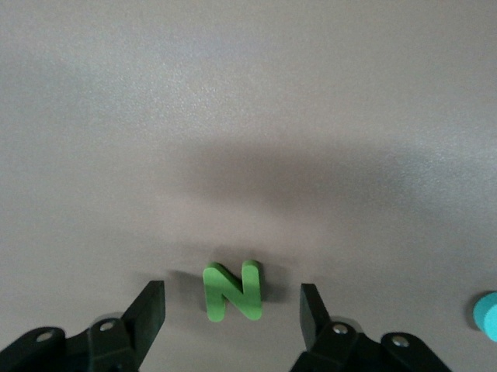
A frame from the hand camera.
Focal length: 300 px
> What's the range from the camera to the green letter near column 221, row 286?
[a] 8.3 centimetres [b] 15.9 centimetres
b
> vertical gripper-frame offset to the green letter near column 221, row 286?
1.1 centimetres up
> lateral delta fingertips to the green letter near column 221, row 286
0.5 centimetres left
